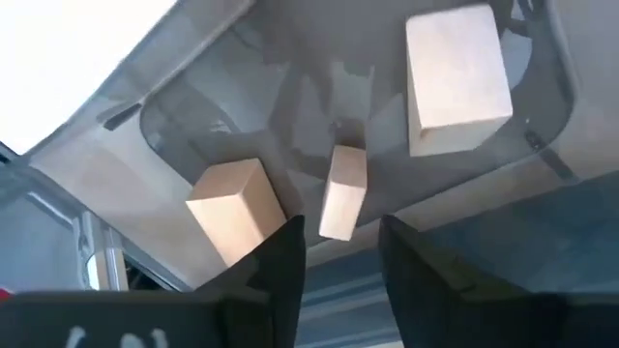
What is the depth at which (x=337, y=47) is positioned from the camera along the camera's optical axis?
4.70 inches

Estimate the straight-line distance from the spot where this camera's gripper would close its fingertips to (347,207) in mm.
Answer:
15

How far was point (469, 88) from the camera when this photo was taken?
0.096 m

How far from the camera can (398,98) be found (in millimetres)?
128

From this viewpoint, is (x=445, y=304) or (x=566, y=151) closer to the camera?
(x=445, y=304)

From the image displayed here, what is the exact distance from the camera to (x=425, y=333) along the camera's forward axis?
7.2cm

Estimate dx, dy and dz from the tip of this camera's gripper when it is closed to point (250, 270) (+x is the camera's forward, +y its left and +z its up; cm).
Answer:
(-4.2, 2.4, -0.1)

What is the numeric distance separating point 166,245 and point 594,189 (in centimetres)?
24.1

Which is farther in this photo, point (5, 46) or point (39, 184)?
point (39, 184)

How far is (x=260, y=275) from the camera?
0.065 metres

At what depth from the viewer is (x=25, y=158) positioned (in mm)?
179

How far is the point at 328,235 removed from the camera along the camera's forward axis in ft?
0.431

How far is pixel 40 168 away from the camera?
0.183m

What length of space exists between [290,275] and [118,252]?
0.182 metres

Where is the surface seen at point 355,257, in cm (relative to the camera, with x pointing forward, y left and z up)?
(18.7, -2.5, -4.8)

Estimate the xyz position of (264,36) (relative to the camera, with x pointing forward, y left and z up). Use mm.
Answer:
(120, 19, 54)

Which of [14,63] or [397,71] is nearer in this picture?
[397,71]

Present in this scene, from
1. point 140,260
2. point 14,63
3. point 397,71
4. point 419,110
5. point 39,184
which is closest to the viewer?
point 419,110

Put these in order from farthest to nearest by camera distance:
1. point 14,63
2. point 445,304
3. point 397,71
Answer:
point 14,63, point 397,71, point 445,304

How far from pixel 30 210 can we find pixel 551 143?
28.7 centimetres

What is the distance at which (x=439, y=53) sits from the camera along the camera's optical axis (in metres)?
0.101

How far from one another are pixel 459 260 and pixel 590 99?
99 mm

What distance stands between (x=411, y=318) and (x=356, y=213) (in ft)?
0.164

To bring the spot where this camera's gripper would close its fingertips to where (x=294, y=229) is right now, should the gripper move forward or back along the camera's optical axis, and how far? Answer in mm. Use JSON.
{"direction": "back", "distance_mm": 17}

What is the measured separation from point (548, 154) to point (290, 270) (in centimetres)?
12.6

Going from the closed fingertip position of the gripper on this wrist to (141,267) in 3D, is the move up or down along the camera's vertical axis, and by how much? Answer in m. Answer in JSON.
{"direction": "down", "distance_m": 0.046}

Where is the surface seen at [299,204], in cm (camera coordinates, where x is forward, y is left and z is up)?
(17.1, 0.8, -1.5)
